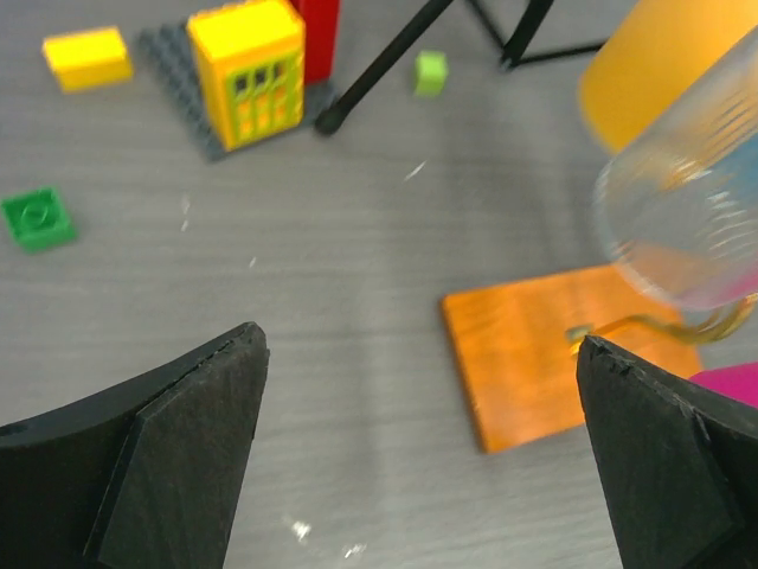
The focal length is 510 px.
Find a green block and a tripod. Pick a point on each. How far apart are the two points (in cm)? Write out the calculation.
Green block: pixel (38, 222), depth ~ 33.1 cm
Tripod: pixel (513, 46), depth ~ 48.4 cm
Gap in the image plane ~ 38.2 cm
Depth gap = 48.4 - 33.1 = 15.3 cm
Distance = sqrt(gap in the image plane**2 + depth gap**2) = sqrt(38.2**2 + 15.3**2) = 41.2 cm
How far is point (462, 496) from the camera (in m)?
0.362
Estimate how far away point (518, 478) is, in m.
0.377
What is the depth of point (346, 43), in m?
0.477
